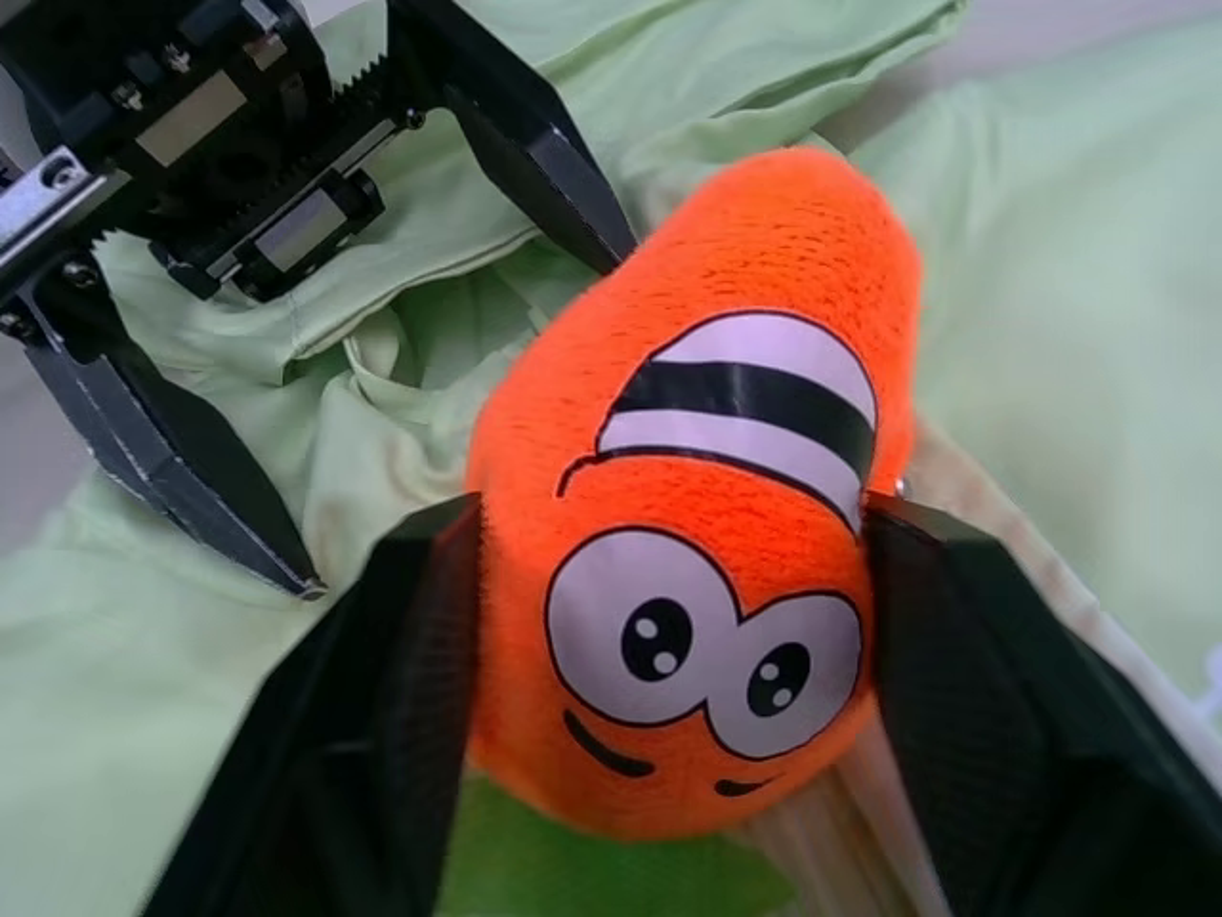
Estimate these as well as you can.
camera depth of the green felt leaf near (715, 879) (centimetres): 8.9
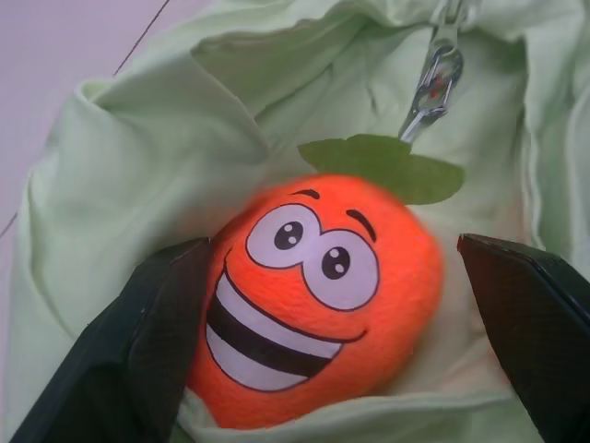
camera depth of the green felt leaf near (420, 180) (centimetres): 12.1
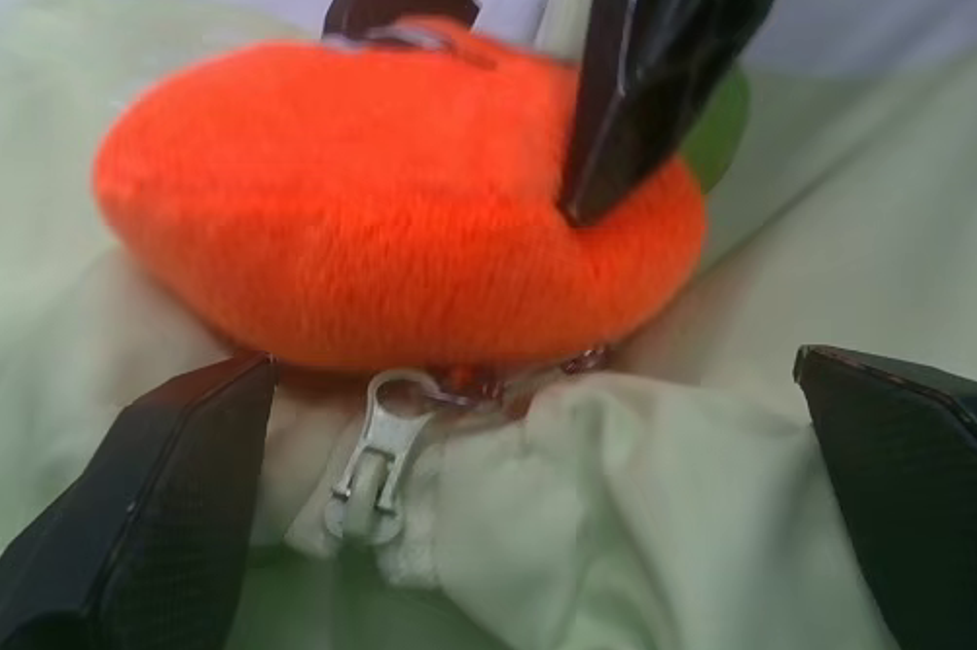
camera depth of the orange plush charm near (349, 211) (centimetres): 9.5
